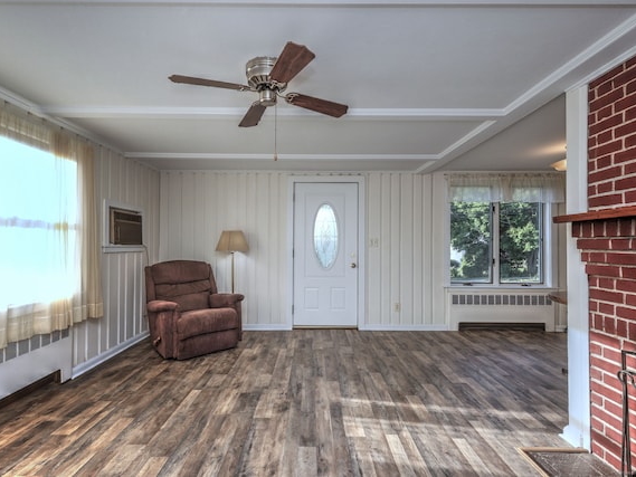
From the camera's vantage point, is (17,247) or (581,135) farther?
(17,247)

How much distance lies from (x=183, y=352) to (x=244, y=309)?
149cm

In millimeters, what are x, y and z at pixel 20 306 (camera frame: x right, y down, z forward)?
(-2173, 498, 2609)

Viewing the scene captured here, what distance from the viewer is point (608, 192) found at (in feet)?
6.41

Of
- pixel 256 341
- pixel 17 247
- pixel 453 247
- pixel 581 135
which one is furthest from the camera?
pixel 453 247

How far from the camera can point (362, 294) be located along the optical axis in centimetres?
505

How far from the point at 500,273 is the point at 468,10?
434cm

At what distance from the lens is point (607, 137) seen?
76.6 inches

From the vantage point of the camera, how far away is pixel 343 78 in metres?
2.25

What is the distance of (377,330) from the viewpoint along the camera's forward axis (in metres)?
5.00

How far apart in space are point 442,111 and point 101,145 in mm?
3314

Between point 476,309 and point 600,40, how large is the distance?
12.7 ft

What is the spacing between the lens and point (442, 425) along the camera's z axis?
2370 millimetres

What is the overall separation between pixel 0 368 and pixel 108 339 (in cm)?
127

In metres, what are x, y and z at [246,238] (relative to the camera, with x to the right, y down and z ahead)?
(-1.02, 0.00, 5.07)

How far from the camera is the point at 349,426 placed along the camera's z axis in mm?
2344

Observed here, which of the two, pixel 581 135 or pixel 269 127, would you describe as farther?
pixel 269 127

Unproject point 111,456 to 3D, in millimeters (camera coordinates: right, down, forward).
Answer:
(-1163, 1226, 2006)

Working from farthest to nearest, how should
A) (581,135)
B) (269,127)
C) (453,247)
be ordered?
1. (453,247)
2. (269,127)
3. (581,135)

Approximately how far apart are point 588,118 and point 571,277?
3.11ft

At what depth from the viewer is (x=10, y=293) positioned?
252 cm

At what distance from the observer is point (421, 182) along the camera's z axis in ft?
16.8

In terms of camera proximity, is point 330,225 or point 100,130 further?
point 330,225
